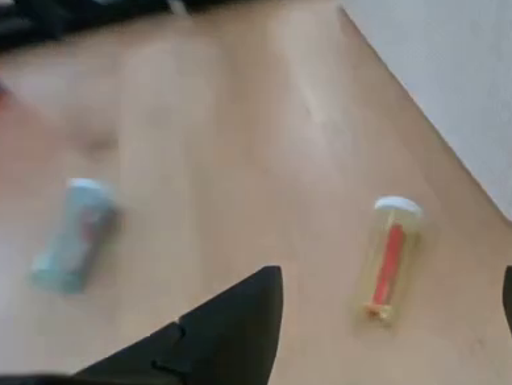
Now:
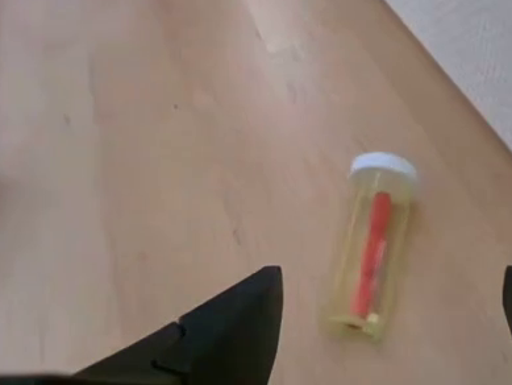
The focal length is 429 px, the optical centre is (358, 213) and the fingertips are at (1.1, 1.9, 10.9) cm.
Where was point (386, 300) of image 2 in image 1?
[397, 298]
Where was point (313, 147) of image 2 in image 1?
[348, 196]
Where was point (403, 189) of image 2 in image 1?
[412, 223]
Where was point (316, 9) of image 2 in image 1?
[351, 93]
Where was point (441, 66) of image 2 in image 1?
[442, 136]
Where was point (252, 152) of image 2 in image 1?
[303, 198]
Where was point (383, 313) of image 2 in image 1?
[394, 307]
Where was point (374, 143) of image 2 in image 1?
[392, 191]
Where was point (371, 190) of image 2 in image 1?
[388, 222]
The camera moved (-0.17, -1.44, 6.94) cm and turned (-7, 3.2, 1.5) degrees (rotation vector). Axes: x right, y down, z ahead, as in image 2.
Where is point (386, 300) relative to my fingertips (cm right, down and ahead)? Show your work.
Same point in image 1: (397, 298)
Lens distortion: small
Without the rotation = (397, 298) rotated by (7, -3.2, -1.5) degrees = (374, 244)
Parallax in y = 244 - 300 = -56 px
Pixels from centre = 244 - 213 = 31 px
Depth = (focal length × move down - pixels from centre × move ahead) / parallax = (429 × (-1.44) - 31 × 6.94) / (-56) = (-617.76 - 215.14) / (-56) = -832.9 / (-56) = 14.9 cm
Right of the camera = (x - centre x) × depth / focal length = (386 - 358) × 14.9 / 429 = 1.0 cm
Down from the camera = (y - centre y) × depth / focal length = (300 - 213) × 14.9 / 429 = 3.0 cm
Offset = (right, down, depth) - fingertips = (1.0, 3.0, 14.9) - (1.1, 1.9, 10.9) = (-0.1, 1.1, 4.0) cm
If I closed now, would that point be between the fingertips? no
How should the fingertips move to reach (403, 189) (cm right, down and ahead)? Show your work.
Same point in image 1: (412, 223)
Lens distortion: small
Without the rotation = (412, 223) rotated by (7, -3.2, -1.5) degrees = (388, 169)
Parallax in y = 169 - 189 = -20 px
Pixels from centre = 169 - 213 = -44 px
Depth = (focal length × move down - pixels from centre × move ahead) / parallax = (429 × (-1.44) - (-44) × 6.94) / (-20) = (-617.76 - (-305.36)) / (-20) = -312.4 / (-20) = 15.6 cm
Right of the camera = (x - centre x) × depth / focal length = (403 - 358) × 15.6 / 429 = 1.6 cm
Down from the camera = (y - centre y) × depth / focal length = (189 - 213) × 15.6 / 429 = -0.9 cm
Offset = (right, down, depth) - fingertips = (1.6, -0.9, 15.6) - (1.1, 1.9, 10.9) = (0.5, -2.8, 4.7) cm
If I closed now, would that point be between the fingertips? no
